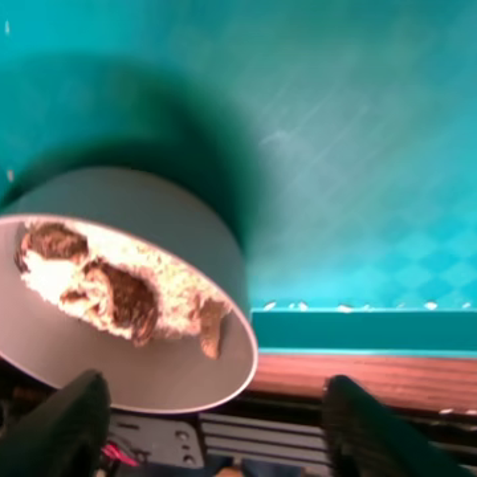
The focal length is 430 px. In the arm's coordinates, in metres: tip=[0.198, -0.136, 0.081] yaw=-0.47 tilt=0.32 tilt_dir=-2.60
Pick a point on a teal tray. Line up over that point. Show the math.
Teal tray: pixel (399, 137)
Spot straight below the gripper: (254, 184)
Error right in the image ≈ 0.045 m
Error up in the image ≈ 0.024 m
Image right, in the arm's axes = (cos(yaw), sin(yaw)) = (cos(-0.47), sin(-0.47)) = (0.892, -0.453)
Image up, in the arm's axes = (-sin(yaw), cos(yaw)) = (0.453, 0.892)
Move = error right · image right + error up · image up = 0.045 · (0.892, -0.453) + 0.024 · (0.453, 0.892) = (0.051, 0.001) m
Goal = tip + move = (0.198, -0.136) + (0.051, 0.001) = (0.249, -0.135) m
Length of the move = √(0.051² + 0.001²) = 0.051 m
Lined up already (within 0.02 m)? 0.051 ≥ 0.02, so no
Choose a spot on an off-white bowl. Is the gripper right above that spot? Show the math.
Off-white bowl: pixel (54, 342)
Spot straight below the gripper: (254, 184)
Error right in the image ≈ -0.078 m
Error up in the image ≈ -0.068 m
Image right, in the arm's axes = (cos(yaw), sin(yaw)) = (cos(-0.47), sin(-0.47)) = (0.892, -0.453)
Image up, in the arm's axes = (-sin(yaw), cos(yaw)) = (0.453, 0.892)
Move = error right · image right + error up · image up = -0.078 · (0.892, -0.453) + (-0.068) · (0.453, 0.892) = (-0.100, -0.025) m
Goal = tip + move = (0.198, -0.136) + (-0.100, -0.025) = (0.098, -0.161) m
Length of the move = √((-0.100)² + (-0.025)²) = 0.103 m
Lined up (within 0.02 m)? 0.103 ≥ 0.02, so no
